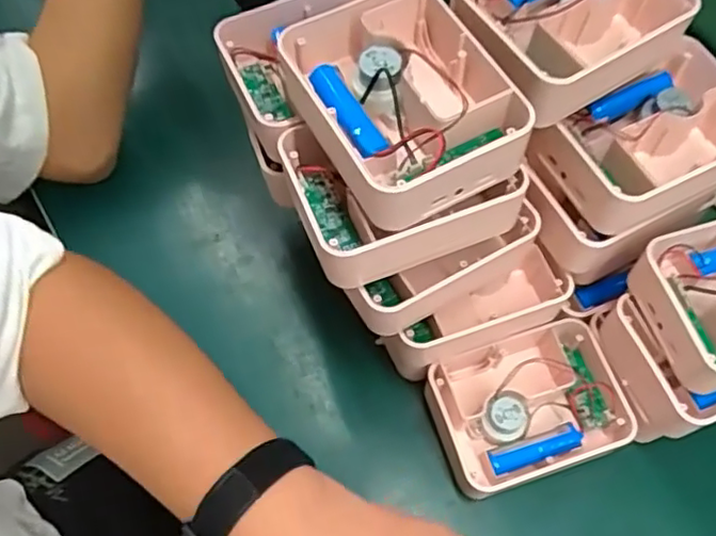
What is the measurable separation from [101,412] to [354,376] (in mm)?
186

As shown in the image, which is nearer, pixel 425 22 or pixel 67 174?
pixel 425 22

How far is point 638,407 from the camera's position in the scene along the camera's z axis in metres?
0.43

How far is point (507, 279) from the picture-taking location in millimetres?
476

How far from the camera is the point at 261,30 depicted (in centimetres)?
44.7

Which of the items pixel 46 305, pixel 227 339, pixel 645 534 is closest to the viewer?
pixel 46 305

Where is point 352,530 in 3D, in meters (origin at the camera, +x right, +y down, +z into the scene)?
(-0.002, 0.132, 0.320)

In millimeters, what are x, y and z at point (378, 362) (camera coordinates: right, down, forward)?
(17, 75, 501)

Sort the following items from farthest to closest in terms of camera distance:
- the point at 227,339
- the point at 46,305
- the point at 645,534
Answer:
1. the point at 227,339
2. the point at 645,534
3. the point at 46,305

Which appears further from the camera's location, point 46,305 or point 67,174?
point 67,174

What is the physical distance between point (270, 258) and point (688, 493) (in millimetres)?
362

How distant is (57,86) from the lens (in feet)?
1.65

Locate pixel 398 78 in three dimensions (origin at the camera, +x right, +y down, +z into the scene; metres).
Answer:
(0.023, -0.103, 0.363)

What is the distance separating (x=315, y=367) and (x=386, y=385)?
0.186 feet

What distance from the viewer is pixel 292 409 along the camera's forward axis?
486 millimetres

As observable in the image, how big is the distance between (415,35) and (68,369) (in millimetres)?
288

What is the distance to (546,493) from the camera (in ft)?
1.47

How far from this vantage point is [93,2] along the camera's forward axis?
1.647 ft

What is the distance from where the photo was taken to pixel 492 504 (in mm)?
452

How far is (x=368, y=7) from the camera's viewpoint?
1.256ft

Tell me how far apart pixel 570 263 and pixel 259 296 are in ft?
0.80

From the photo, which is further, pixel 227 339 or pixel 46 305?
pixel 227 339

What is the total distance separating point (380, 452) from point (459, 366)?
8.7 cm
